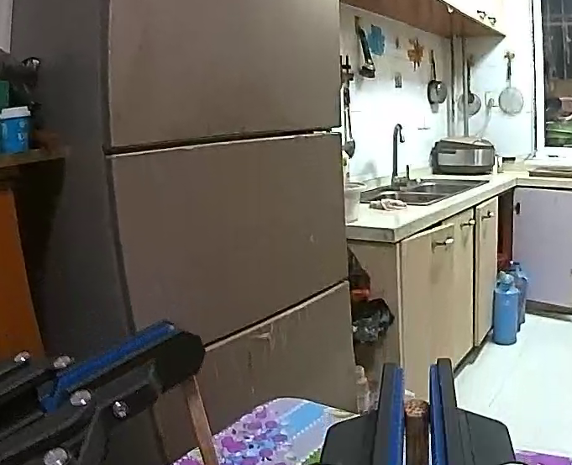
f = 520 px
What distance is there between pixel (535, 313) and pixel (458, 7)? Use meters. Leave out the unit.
1.75
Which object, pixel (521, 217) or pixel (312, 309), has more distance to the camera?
pixel (521, 217)
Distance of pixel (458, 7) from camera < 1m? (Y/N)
N
